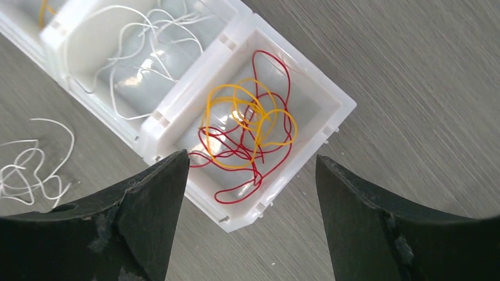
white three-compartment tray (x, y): <252, 21>
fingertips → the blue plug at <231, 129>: not in view
